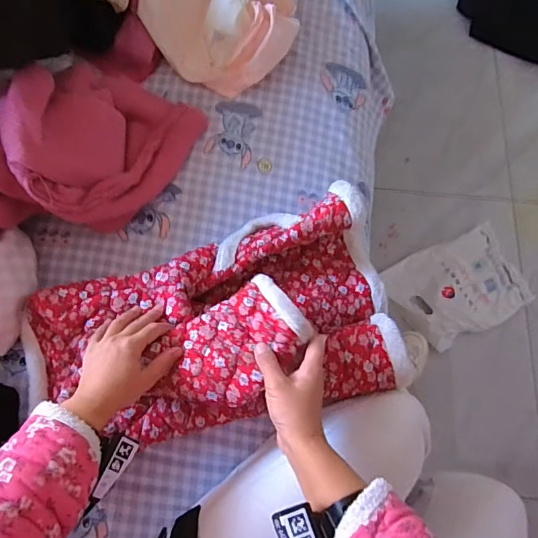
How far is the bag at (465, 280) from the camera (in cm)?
118.3
